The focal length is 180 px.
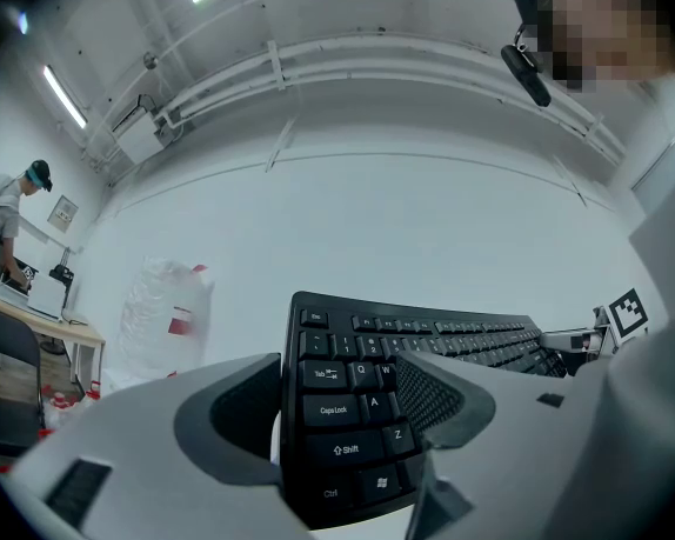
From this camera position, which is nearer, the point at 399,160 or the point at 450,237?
the point at 450,237

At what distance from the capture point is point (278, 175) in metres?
0.971

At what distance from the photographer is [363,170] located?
88.9cm

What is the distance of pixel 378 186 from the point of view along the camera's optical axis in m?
0.828

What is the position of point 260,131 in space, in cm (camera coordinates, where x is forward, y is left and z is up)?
(131.1, 72.1, 126.6)

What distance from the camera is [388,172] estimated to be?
2.825ft

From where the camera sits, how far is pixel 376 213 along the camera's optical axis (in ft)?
2.503

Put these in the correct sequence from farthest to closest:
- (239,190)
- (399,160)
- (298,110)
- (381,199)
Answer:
(298,110) > (239,190) > (399,160) > (381,199)

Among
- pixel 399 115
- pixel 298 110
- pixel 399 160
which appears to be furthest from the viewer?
pixel 298 110

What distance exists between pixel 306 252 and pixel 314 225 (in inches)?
5.46

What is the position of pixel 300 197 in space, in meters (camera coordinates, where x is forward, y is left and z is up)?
(0.869, 0.193, 0.376)

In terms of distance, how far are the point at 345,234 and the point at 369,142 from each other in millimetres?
738

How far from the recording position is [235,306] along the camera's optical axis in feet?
2.241

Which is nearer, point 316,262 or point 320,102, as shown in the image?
point 316,262

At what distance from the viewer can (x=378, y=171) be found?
873 millimetres

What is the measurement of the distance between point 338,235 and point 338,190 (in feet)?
0.926

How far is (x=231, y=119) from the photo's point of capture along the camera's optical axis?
156.0cm

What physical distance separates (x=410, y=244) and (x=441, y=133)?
1.148 meters

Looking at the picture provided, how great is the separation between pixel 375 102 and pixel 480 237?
65.46 inches

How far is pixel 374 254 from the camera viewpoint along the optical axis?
68.7 centimetres

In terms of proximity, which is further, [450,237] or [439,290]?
[450,237]

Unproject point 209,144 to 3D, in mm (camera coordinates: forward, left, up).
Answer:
(1415, 1369, 1318)

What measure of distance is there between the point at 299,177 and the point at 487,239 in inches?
40.17
